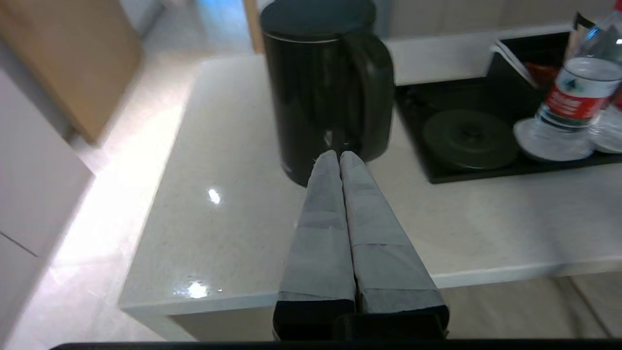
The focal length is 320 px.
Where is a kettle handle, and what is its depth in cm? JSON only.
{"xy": [366, 46], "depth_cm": 28.8}
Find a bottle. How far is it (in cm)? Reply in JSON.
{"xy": [551, 134], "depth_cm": 46.1}
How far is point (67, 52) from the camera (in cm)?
196.1
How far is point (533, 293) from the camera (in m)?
1.117
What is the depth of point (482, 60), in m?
0.686
